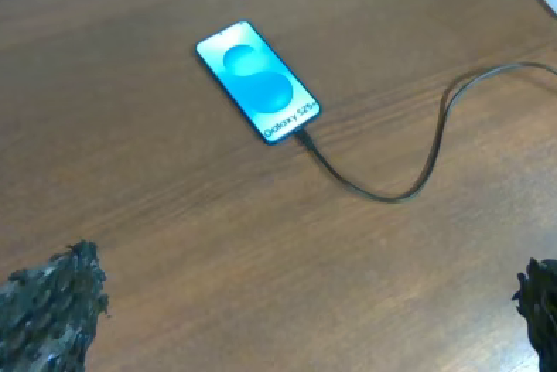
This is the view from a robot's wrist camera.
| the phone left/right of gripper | left |
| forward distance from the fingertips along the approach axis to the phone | 39.8 centimeters |
